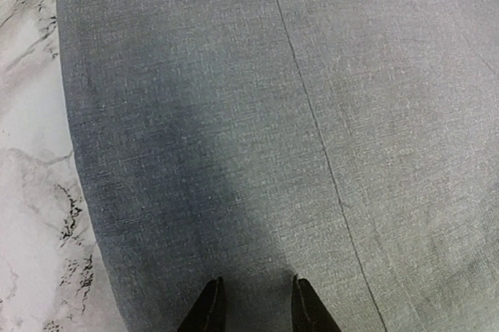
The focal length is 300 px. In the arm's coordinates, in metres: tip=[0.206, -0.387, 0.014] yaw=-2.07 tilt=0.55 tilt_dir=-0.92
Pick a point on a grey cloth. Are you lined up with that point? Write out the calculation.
Grey cloth: pixel (300, 93)
Going straight down, the gripper lands at: (255, 287)
Gap right in the image: about 0.018 m
Gap up in the image: about 0.069 m
Image right, in the arm's axes = (cos(yaw), sin(yaw)) = (cos(-2.07), sin(-2.07)) = (-0.479, -0.878)
Image up, in the arm's axes = (-sin(yaw), cos(yaw)) = (0.878, -0.479)
Move = gap right * image right + gap up * image up = 0.018 * (-0.479, -0.878) + 0.069 * (0.878, -0.479) = (0.052, -0.049) m
New position = tip + move = (0.206, -0.387) + (0.052, -0.049) = (0.258, -0.436) m
Length of the move = sqrt(0.052^2 + (-0.049)^2) = 0.071 m
Lined up (within 0.02 m)? 0.071 >= 0.02, so no
